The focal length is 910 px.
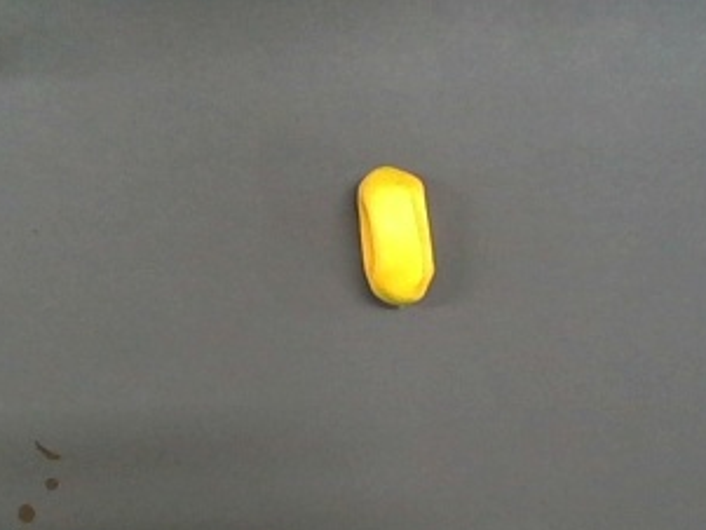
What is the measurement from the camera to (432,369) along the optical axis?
0.585 m

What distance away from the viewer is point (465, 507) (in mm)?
594

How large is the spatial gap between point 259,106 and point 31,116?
14.1 centimetres

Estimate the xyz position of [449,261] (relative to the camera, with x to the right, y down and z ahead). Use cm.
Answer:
(6.1, -0.1, 57.7)

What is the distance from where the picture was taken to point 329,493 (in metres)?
0.594

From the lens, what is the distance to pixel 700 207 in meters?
0.574

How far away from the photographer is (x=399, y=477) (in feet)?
1.943

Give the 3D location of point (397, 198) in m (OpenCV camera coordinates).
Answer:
(0.026, -0.038, 0.528)

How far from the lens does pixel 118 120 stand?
0.570 metres

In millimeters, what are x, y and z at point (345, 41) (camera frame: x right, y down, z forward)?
(-4, -136, 564)

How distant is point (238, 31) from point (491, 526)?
1.176 feet

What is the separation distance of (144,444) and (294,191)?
19.3 cm

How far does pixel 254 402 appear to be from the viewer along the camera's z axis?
587mm

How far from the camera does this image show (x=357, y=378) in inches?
23.05

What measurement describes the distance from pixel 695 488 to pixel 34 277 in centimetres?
45.6

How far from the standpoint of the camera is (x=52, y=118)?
57.0 centimetres

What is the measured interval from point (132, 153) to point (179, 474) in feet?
0.690

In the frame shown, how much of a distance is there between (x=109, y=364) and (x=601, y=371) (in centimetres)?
32.0
